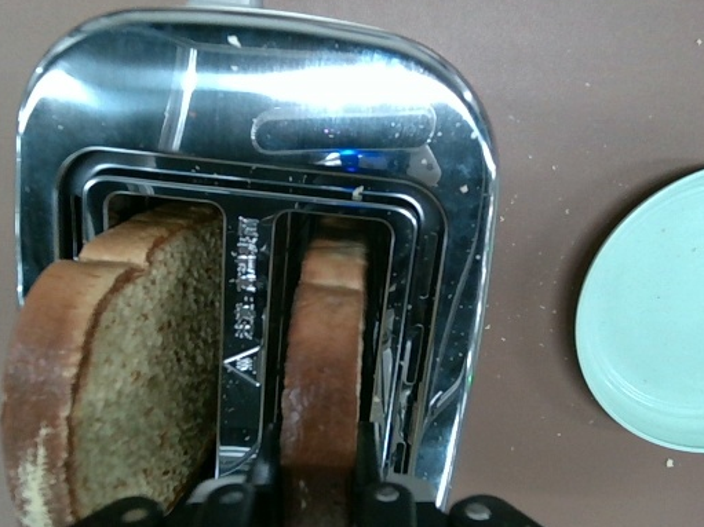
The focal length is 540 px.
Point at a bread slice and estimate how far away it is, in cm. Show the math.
Position in the image: (325, 336)
Opposite edges: (283, 399), (359, 403)
Apparent size = sqrt((359 - 283)^2 + (403 - 399)^2) = 76 px
Real size ≈ 2.0 cm
Distance from the camera = focal length * real size / apparent size = 540 * 2.0 / 76 = 14.2 cm
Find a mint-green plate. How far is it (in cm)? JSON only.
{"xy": [684, 325], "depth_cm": 35.6}
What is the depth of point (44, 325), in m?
0.130
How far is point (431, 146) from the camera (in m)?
0.155
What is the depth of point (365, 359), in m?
0.178
